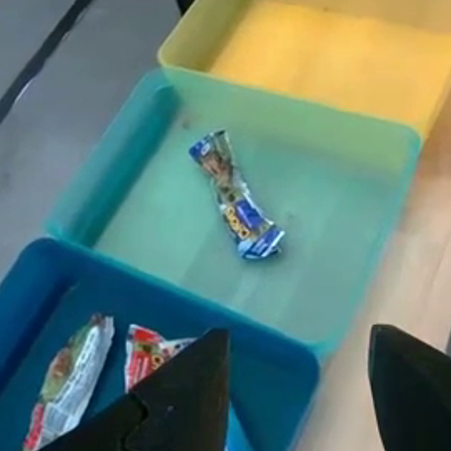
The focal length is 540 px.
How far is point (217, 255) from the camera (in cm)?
46.2
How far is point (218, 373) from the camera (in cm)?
8.4
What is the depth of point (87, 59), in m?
1.95
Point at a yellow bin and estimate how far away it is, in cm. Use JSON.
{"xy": [332, 27], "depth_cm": 55.5}
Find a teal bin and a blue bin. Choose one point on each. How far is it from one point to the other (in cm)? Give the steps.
Teal bin: at (327, 158), depth ~ 47.6 cm
Blue bin: at (65, 283), depth ~ 47.0 cm
Gap across the image ~ 25.4 cm
Depth gap = 47.6 - 47.0 = 0.6 cm
Straight-line distance = sqrt(gap across the image**2 + depth gap**2) = sqrt(25.4**2 + 0.6**2) = 25.4 cm
